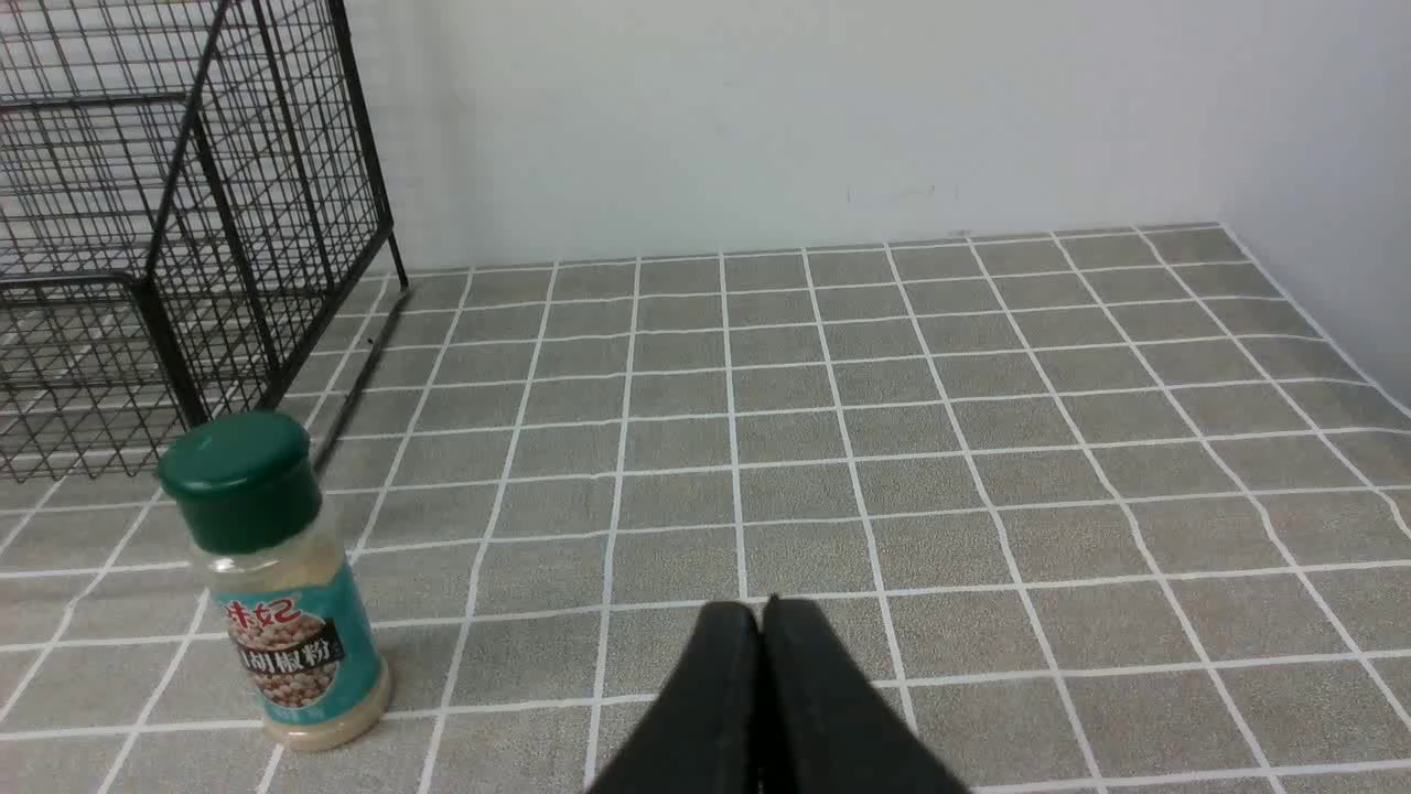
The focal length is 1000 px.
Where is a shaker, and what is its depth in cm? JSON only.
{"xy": [276, 580], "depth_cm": 26.6}
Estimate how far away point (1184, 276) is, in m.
0.522
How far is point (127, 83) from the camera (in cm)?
50.4
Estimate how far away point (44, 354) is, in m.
0.525
